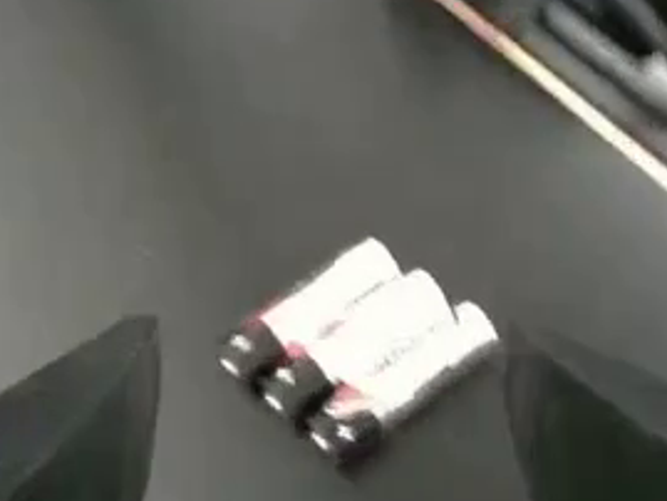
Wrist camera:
Between point (631, 370) and point (286, 417), which is at greater depth?

Point (286, 417).

I'd like the distance from the camera to point (147, 365). In metres, please.

Looks like 0.094 metres.

Depth estimate for point (23, 279), please. In metres, please.

I'd estimate 0.238 metres.

Report the depth value at point (236, 283). In metres, please.

0.234 metres from the camera.

